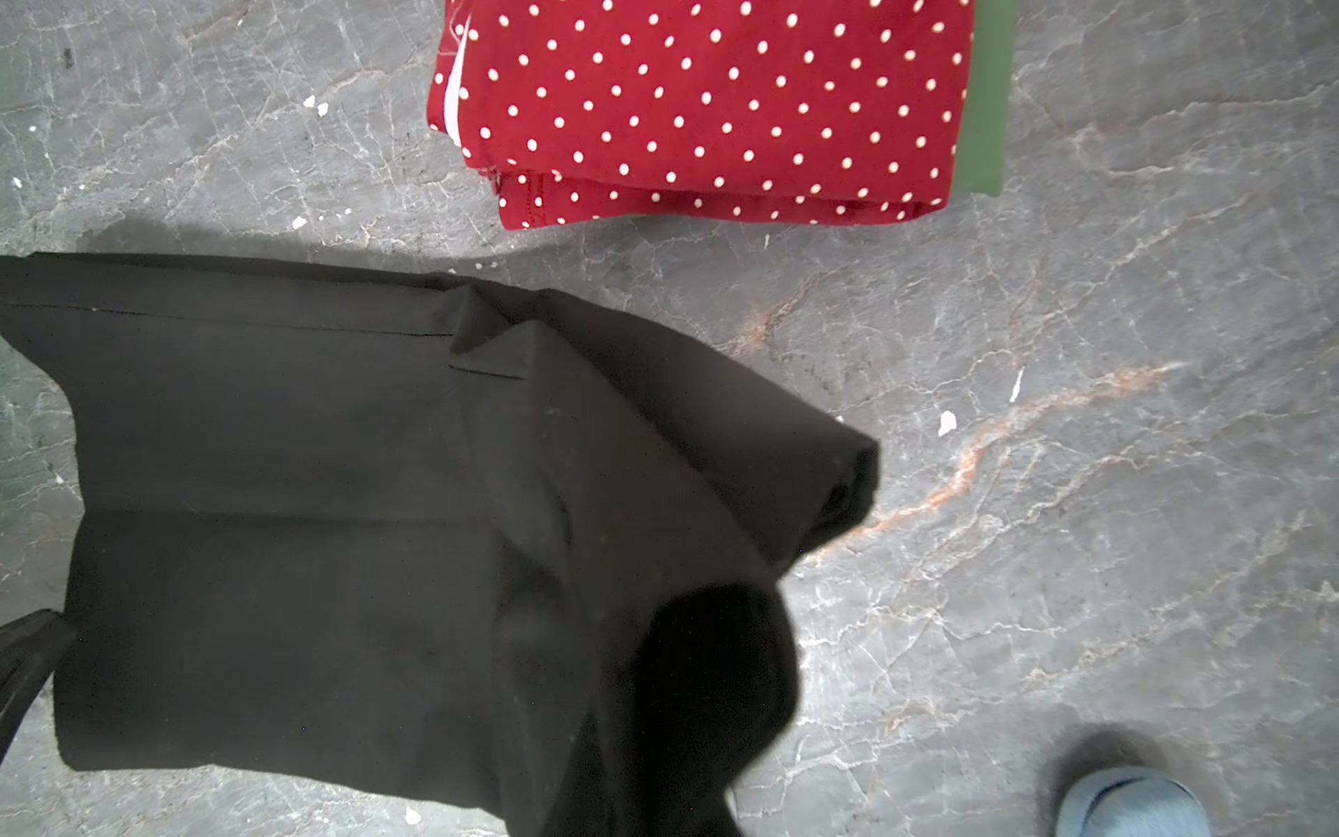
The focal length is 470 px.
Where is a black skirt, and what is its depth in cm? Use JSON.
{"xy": [289, 508], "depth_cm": 23.9}
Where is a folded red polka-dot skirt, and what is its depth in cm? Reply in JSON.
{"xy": [725, 109], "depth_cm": 16.5}
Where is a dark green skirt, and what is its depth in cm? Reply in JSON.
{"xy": [986, 109], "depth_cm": 20.4}
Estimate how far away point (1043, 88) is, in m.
0.204
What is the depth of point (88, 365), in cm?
22.8
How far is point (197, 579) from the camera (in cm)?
24.2
